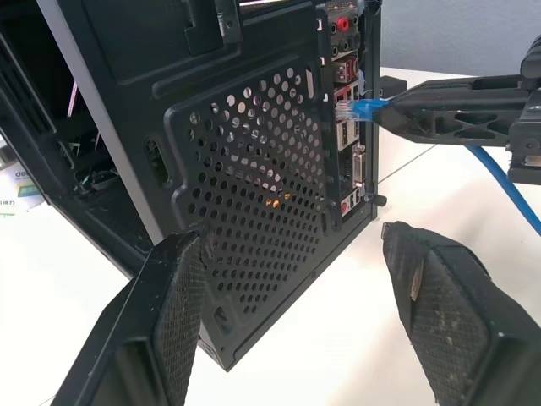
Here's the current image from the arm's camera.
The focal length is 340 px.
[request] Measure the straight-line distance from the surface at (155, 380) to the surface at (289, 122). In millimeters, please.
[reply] That's roughly 151 mm.
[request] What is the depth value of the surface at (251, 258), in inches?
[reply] 7.6 in from the camera.
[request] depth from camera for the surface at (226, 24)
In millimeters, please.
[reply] 139 mm, roughly.
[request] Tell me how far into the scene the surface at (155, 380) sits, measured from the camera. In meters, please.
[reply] That's 0.062 m.
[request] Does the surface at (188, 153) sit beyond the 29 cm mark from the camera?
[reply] No.
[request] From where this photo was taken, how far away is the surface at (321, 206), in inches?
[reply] Estimated at 9.2 in.
